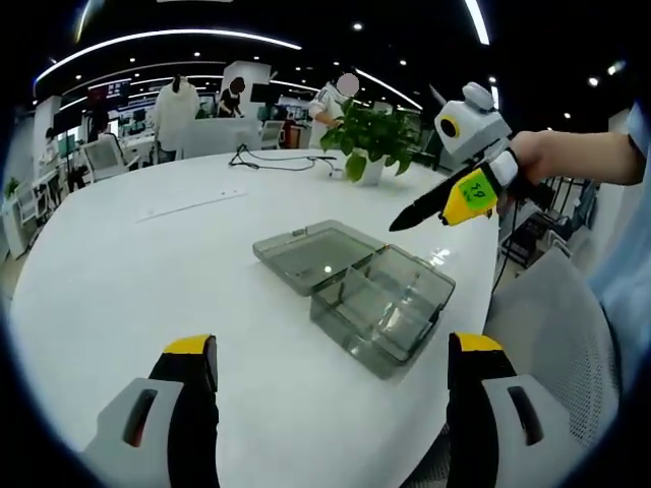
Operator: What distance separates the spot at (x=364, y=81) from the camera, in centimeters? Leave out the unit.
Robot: 409.8
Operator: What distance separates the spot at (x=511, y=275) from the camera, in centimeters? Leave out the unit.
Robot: 185.3
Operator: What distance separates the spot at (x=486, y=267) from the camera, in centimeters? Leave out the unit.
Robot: 39.3
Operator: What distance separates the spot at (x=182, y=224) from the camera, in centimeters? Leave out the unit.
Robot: 34.1
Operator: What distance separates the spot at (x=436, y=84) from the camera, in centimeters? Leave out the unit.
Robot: 344.9
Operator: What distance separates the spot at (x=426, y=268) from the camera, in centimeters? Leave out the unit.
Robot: 27.6
